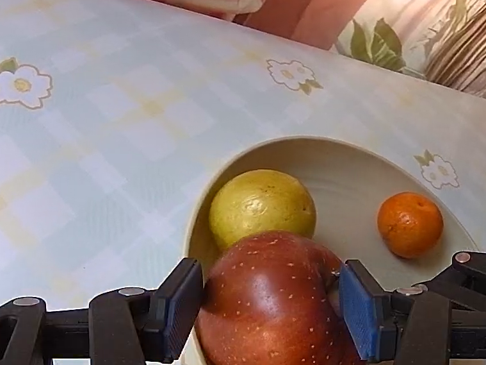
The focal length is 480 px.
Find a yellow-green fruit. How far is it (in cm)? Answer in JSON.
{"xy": [260, 207], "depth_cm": 19.5}
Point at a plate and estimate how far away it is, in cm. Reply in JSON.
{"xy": [341, 165], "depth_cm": 27.7}
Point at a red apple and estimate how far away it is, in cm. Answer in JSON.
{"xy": [279, 317], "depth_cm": 13.2}
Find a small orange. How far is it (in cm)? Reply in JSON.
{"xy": [409, 222], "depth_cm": 25.7}
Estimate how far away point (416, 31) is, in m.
0.553
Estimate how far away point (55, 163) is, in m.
0.212
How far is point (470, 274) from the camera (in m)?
0.188
